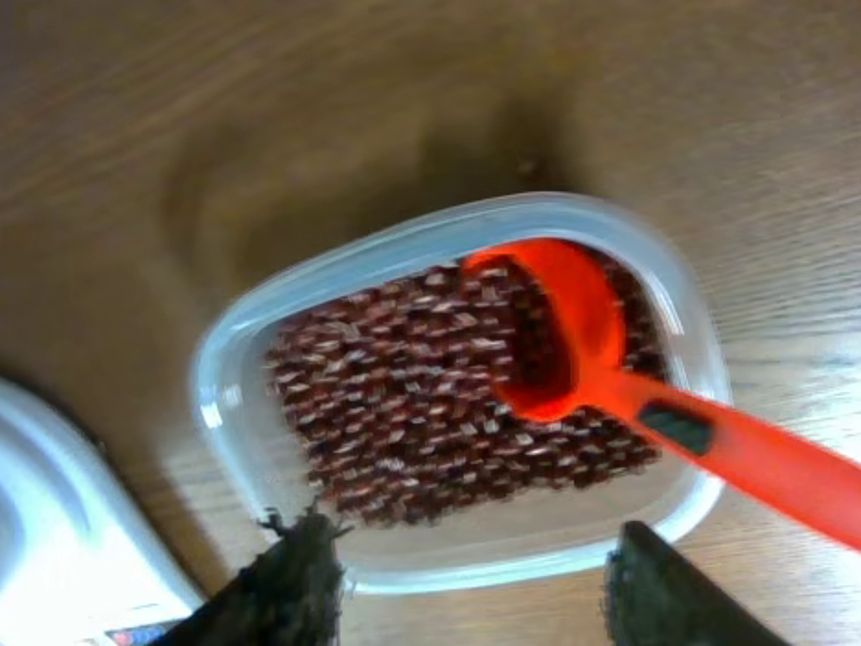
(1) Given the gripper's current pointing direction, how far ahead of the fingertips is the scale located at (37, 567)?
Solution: 15.3 cm.
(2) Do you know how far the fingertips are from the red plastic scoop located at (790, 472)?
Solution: 7.4 cm.
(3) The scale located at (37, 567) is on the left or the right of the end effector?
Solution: Left.
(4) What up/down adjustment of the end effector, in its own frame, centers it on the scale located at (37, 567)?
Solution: Down: 16.7 cm.
